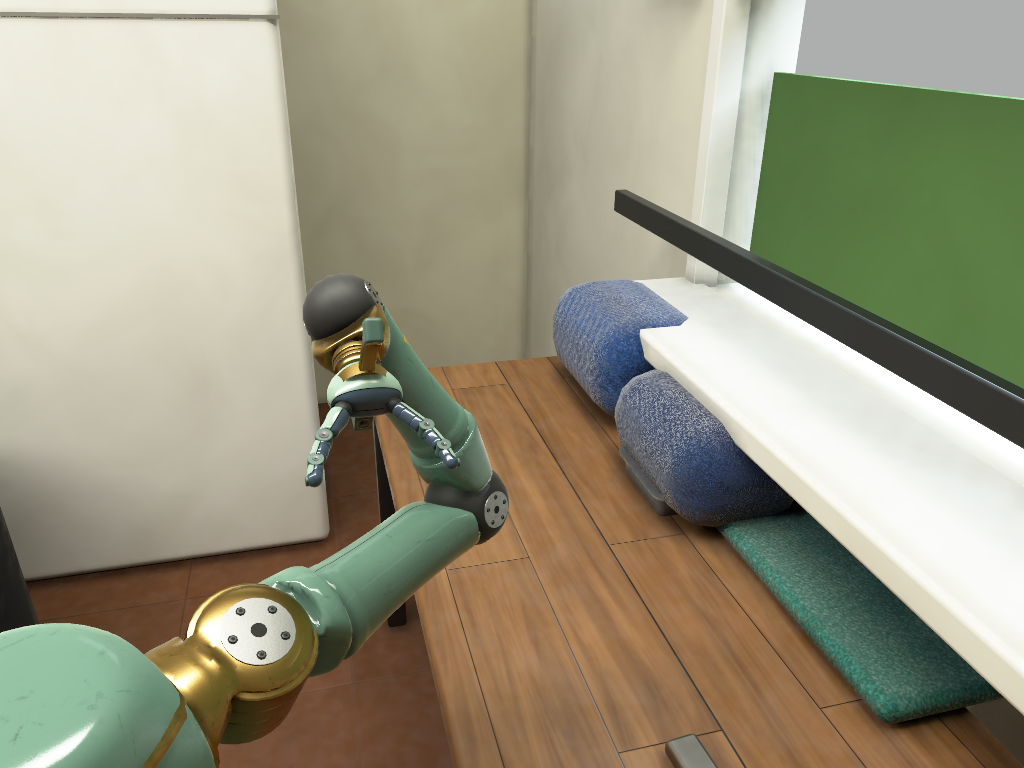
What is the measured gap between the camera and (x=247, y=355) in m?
2.112

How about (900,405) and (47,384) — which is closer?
(900,405)

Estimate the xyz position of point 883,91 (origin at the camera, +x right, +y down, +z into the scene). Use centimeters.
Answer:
(62.9, -49.5, 134.3)

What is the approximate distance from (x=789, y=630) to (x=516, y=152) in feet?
7.778

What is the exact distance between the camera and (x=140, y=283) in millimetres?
1969

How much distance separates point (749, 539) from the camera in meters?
1.212

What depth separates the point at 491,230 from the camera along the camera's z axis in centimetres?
317.6

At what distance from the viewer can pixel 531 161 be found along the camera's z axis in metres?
3.070

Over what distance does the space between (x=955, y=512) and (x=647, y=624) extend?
1.358ft

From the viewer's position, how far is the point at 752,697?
97.3 cm

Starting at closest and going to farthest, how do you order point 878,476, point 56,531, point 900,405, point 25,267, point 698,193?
point 878,476
point 900,405
point 698,193
point 25,267
point 56,531

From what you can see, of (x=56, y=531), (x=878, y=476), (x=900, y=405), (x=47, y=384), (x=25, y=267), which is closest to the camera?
(x=878, y=476)

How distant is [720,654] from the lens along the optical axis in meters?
1.039

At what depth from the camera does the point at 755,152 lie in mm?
1729

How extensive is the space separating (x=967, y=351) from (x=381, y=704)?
4.685 ft

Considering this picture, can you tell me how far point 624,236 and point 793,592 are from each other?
135.0 centimetres

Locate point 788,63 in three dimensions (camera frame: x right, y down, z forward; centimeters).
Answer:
(58.1, -67.3, 166.6)

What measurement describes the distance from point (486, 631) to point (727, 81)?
3.961 feet

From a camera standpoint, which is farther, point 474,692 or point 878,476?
point 878,476

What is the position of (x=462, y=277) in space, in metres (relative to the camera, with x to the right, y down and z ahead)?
(-0.201, -0.433, 3.225)

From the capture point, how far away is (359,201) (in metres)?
2.998

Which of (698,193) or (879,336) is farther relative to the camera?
(698,193)

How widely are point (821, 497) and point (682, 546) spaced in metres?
0.291
